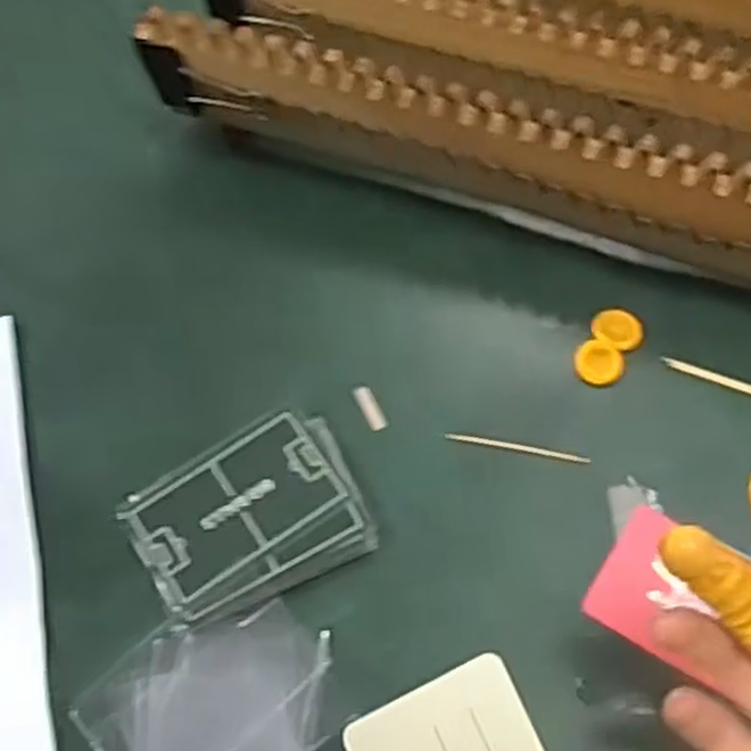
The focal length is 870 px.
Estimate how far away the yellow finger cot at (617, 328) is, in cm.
41.0
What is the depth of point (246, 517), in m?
0.368
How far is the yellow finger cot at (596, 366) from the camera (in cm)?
40.2
